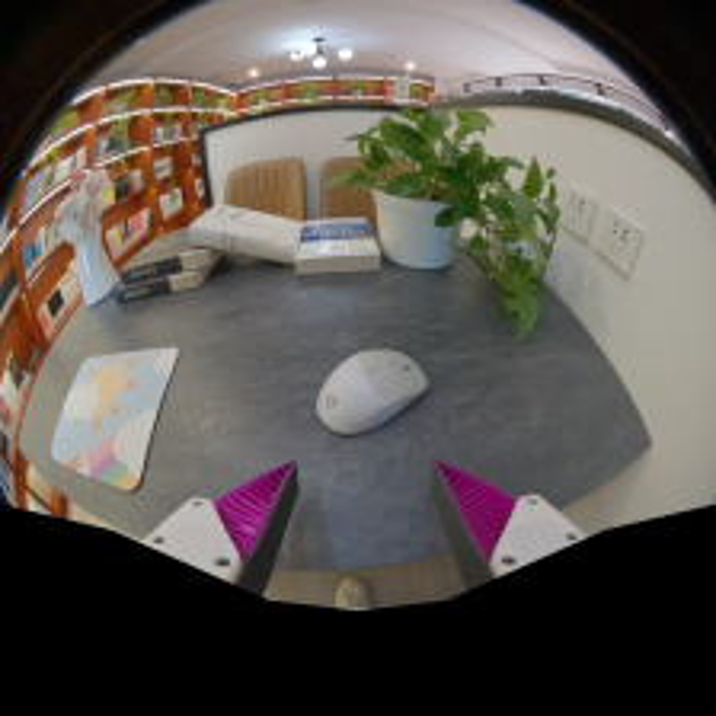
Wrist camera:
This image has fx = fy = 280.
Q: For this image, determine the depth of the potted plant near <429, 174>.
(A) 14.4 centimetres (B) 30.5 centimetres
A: (B) 30.5 centimetres
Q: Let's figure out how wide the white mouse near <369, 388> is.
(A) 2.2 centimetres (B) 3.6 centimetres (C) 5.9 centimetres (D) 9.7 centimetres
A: (C) 5.9 centimetres
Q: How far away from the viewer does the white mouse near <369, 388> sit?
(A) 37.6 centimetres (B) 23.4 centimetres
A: (B) 23.4 centimetres
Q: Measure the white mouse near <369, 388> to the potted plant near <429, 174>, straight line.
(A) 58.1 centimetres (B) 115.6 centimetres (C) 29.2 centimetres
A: (C) 29.2 centimetres
